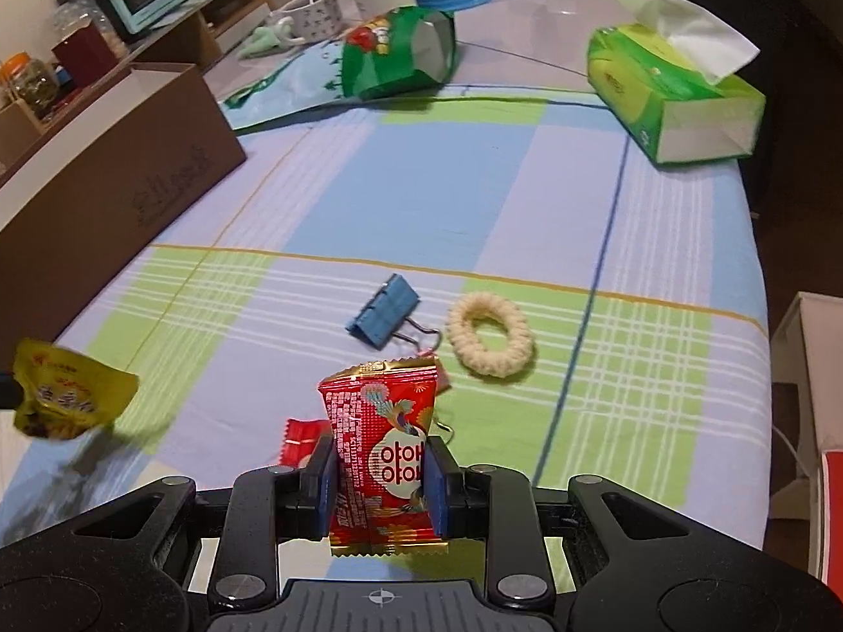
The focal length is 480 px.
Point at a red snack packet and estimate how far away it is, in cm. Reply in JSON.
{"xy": [387, 440], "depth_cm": 13.7}
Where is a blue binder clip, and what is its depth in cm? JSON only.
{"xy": [383, 310], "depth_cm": 27.9}
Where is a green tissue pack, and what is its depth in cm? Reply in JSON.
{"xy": [674, 94], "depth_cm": 24.7}
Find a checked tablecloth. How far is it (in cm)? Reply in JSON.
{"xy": [446, 197], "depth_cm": 33.7}
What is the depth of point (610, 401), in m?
0.221
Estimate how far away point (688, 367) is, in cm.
21.6
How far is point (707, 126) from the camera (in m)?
0.256
